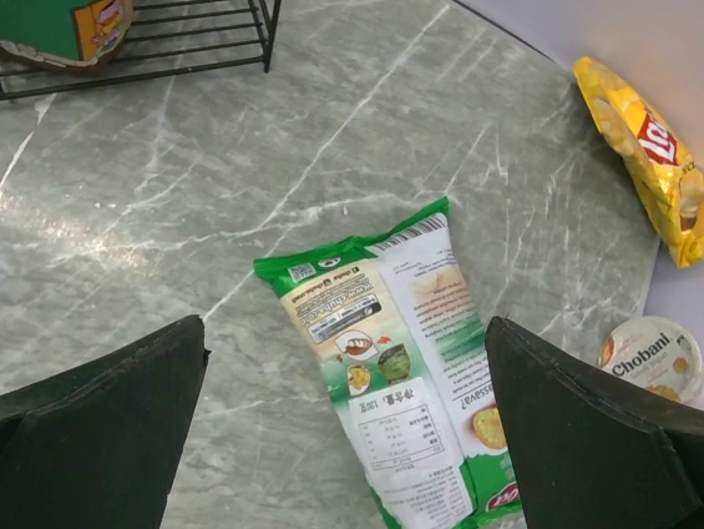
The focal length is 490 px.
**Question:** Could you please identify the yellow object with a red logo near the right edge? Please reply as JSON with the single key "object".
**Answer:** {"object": "bag of Lay's chips"}

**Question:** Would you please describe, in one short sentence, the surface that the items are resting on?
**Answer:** The items are on a grey, marble-patterned surface with white veins.

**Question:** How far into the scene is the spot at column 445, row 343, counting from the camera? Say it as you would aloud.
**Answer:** Thirty-seven centimetres.

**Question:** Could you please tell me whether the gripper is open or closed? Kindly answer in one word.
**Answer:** Open

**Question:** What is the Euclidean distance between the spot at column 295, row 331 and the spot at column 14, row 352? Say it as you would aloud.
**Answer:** Twenty-one centimetres.

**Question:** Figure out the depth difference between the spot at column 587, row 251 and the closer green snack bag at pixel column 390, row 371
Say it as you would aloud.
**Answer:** Sixteen centimetres.

